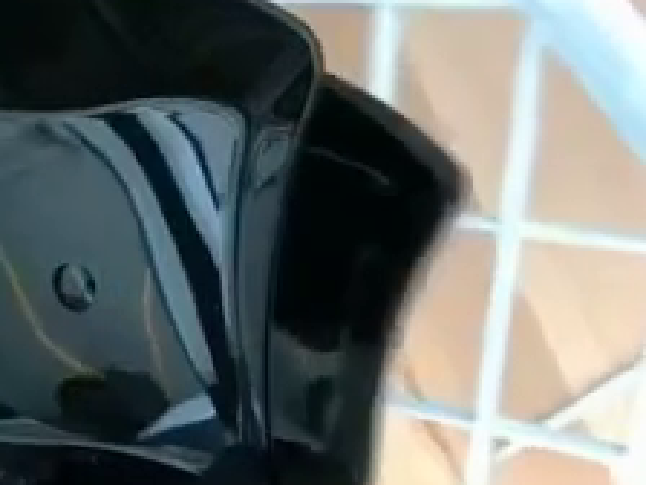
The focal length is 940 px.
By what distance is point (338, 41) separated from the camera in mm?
322

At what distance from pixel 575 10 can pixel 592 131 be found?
0.511 ft

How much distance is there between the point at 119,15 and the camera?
0.123m

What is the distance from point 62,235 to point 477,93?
0.196 m

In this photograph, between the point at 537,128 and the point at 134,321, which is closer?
the point at 134,321

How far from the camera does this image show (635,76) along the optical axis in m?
0.142

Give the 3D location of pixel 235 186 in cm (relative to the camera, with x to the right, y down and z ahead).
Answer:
(-1.2, -0.8, 12.8)

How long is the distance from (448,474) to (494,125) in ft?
0.389

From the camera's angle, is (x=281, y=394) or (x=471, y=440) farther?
(x=471, y=440)

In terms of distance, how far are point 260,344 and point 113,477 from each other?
0.031 meters

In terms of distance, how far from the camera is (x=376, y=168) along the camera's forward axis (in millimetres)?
127

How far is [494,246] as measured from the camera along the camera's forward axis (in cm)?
31.1

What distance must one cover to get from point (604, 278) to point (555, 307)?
0.057ft

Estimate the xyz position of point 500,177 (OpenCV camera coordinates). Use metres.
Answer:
(0.054, -0.020, 0.307)

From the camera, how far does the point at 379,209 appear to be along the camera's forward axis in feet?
0.418

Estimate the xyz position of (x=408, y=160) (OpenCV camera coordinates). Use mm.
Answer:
(11, -10, 127)

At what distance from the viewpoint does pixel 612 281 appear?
0.975 ft

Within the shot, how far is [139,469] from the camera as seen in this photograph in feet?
0.441

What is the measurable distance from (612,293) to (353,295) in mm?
188

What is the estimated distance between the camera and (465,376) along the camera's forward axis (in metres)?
0.321
